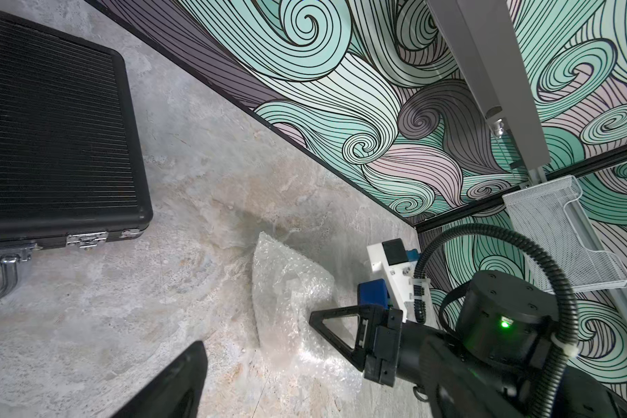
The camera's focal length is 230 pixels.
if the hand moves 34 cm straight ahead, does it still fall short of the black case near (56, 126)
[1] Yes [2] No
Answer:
2
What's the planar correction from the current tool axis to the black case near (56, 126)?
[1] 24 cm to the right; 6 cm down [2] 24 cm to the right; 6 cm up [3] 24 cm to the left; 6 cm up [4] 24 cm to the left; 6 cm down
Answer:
3
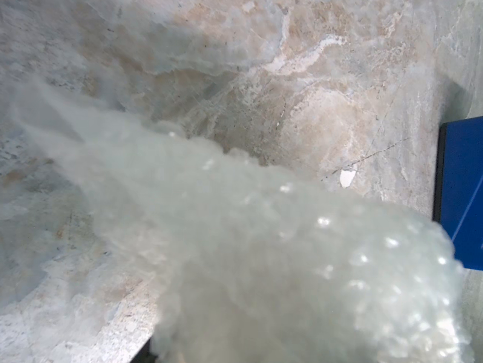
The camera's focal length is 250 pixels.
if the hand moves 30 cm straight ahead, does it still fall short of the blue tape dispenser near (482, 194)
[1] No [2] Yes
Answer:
1
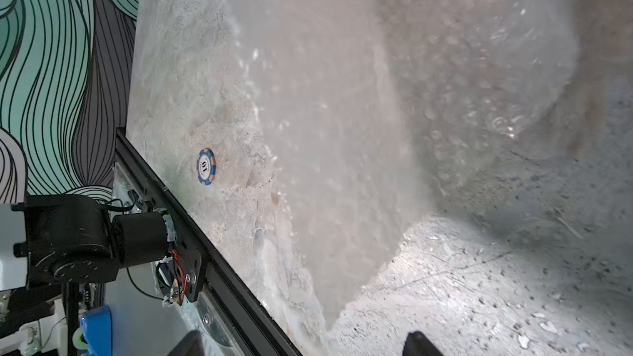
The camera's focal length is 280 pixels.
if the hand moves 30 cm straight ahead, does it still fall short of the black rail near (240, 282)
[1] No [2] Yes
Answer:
1
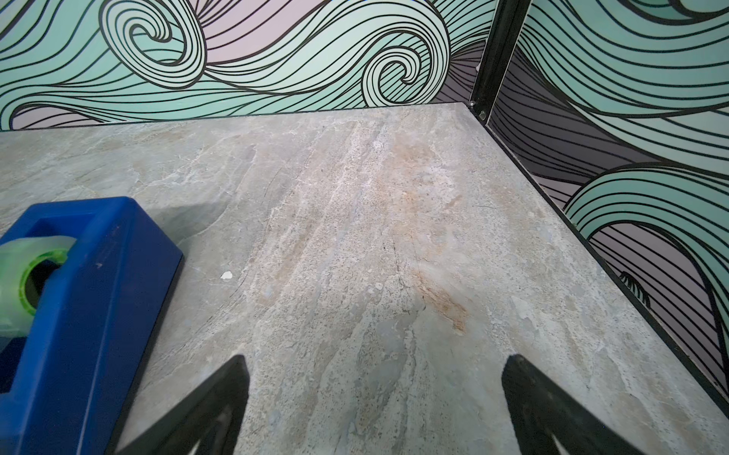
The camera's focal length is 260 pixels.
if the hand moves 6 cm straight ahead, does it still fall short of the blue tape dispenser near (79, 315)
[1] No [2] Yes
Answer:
1
